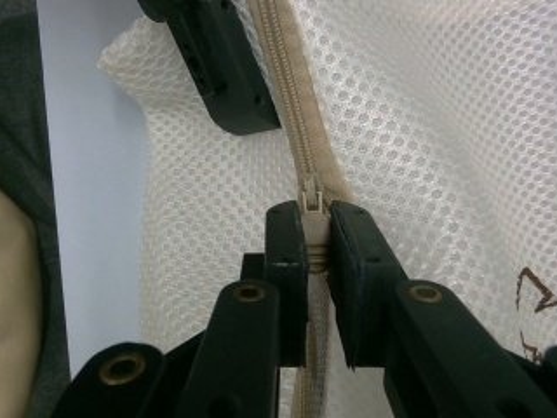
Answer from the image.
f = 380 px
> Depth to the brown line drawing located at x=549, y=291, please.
It's roughly 14.4 cm from the lens.
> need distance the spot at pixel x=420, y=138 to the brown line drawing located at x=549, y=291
About 8.4 cm.
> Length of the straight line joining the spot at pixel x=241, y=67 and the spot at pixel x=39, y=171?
roughly 18.3 cm
